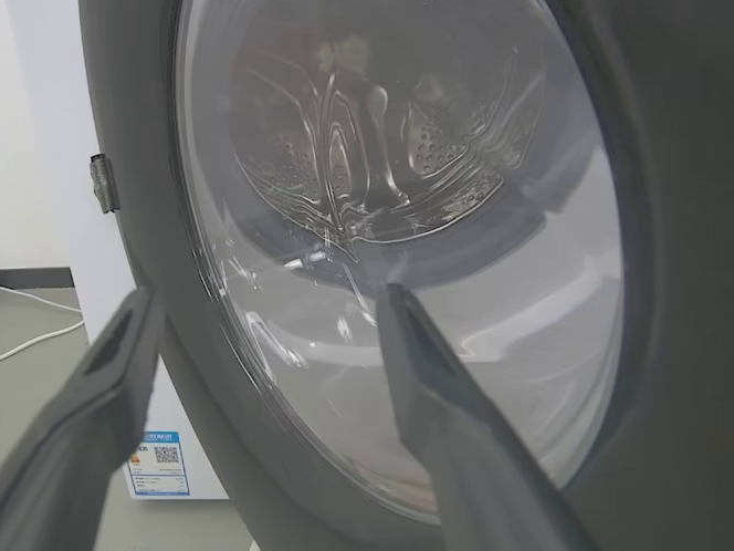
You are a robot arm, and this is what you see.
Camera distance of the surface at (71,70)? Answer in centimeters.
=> Somewhere near 38.6 cm.
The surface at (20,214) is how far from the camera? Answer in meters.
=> Somewhere near 1.040 m.
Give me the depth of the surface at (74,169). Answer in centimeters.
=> Depth: 42.6 cm.
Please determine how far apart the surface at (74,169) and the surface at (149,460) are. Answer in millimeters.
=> Estimated: 353 mm.
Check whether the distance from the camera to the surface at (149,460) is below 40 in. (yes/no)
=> yes
